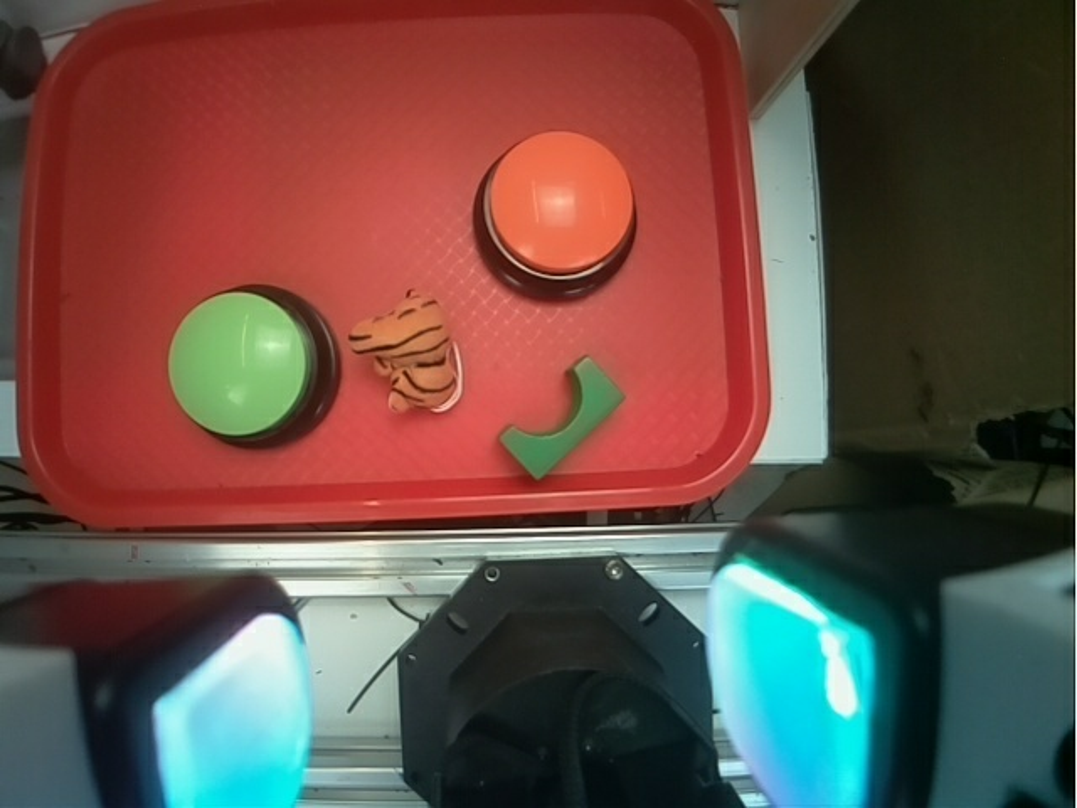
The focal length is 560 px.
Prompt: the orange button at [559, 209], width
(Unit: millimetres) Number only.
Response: 75

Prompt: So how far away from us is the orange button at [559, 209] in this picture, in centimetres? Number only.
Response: 26.7

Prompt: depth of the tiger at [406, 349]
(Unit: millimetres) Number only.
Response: 265

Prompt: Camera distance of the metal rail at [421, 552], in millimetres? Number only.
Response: 293

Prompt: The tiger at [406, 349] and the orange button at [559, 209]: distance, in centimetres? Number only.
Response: 10.0

